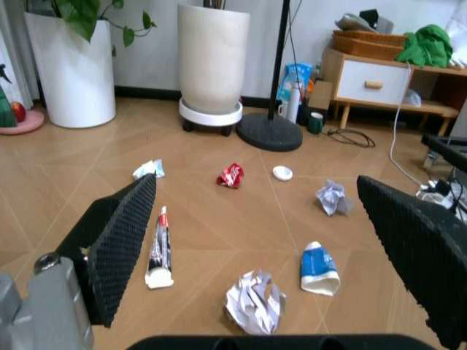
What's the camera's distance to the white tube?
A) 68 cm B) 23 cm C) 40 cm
A) 68 cm
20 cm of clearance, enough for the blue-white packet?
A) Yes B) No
A) Yes
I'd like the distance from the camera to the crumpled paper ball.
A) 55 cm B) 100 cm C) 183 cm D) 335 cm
A) 55 cm
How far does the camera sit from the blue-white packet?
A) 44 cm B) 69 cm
B) 69 cm
